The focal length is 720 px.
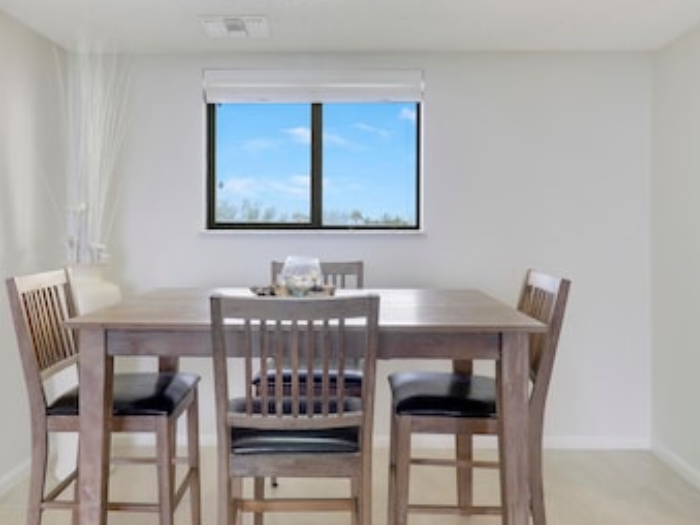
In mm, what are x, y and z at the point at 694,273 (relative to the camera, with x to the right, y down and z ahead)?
(1558, 49, 3401)

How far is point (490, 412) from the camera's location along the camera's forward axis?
2.27 meters

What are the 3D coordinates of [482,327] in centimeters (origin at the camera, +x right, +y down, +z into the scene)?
(36, 18, 203)

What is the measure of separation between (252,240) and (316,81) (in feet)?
2.99

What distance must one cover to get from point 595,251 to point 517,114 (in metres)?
0.83

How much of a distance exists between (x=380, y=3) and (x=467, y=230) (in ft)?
4.48

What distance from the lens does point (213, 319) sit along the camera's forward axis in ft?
5.77

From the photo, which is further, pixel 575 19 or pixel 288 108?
pixel 288 108

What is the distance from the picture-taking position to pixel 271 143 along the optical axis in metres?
3.94

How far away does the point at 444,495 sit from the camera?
10.4 feet

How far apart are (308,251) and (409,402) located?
5.55 feet

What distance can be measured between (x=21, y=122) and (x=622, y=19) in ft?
9.02

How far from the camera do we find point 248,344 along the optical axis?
71.6 inches

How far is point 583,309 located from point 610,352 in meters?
0.27

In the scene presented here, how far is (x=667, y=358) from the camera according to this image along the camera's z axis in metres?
3.71

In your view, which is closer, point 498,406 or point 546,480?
point 498,406

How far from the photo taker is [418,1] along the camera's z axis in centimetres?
294

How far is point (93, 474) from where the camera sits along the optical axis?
201 centimetres

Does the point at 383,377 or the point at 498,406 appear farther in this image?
the point at 383,377

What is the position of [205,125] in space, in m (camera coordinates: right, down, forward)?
(-0.78, -0.74, 3.81)

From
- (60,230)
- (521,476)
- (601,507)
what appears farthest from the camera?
(60,230)

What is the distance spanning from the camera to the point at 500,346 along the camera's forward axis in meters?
2.07

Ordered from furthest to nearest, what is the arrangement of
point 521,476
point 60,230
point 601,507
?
point 60,230
point 601,507
point 521,476
